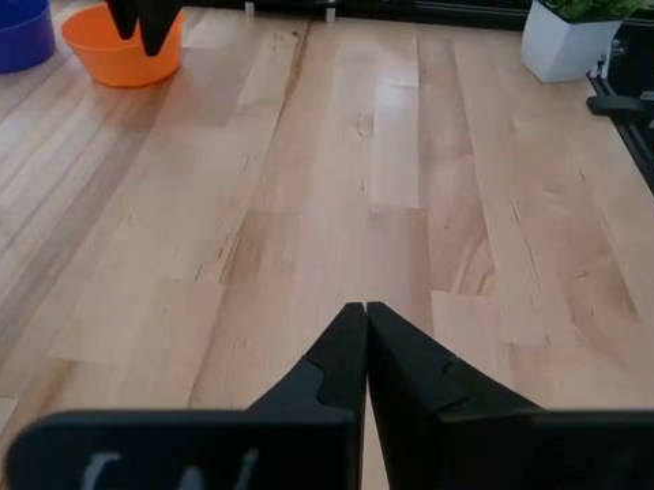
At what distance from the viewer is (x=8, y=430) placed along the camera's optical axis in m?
0.235

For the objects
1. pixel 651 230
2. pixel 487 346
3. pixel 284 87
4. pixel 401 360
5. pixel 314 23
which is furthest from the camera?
pixel 314 23

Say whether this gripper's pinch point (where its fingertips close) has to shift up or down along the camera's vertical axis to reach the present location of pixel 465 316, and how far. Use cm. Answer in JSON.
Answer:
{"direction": "down", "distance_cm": 2.7}

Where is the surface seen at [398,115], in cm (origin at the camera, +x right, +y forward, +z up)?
(7.3, 45.0, 13.2)

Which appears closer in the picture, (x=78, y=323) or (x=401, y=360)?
(x=401, y=360)

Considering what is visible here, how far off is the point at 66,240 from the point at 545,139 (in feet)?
1.422

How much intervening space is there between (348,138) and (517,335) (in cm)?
23.4

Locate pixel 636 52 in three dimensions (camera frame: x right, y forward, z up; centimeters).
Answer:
(42.3, 59.8, 26.3)

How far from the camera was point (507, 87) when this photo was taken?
0.496 meters

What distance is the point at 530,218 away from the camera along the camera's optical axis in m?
0.358

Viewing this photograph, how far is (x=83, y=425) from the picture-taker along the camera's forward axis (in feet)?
0.112

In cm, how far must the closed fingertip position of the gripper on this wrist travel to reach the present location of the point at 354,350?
3.2

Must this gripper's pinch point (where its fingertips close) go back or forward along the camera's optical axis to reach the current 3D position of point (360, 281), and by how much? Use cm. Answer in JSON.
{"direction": "forward", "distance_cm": 20.0}

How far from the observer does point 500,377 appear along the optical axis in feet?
0.871

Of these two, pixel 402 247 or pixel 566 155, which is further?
pixel 566 155

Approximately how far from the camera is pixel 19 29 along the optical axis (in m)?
0.456

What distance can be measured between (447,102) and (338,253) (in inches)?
9.63

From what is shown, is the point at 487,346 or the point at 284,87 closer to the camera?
the point at 487,346

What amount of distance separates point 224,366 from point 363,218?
0.512 feet

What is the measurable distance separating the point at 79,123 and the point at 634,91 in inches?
28.51

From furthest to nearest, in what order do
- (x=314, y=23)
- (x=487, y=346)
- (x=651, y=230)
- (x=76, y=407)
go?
1. (x=314, y=23)
2. (x=651, y=230)
3. (x=487, y=346)
4. (x=76, y=407)

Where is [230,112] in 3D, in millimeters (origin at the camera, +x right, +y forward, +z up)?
(-96, 443, 133)

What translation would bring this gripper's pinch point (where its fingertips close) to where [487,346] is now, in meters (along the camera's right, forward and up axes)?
(0.091, 0.169, -0.044)

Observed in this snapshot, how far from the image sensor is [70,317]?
0.925 ft

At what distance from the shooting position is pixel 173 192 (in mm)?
363

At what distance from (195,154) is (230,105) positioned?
8.4 centimetres

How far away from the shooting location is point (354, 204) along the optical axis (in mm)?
360
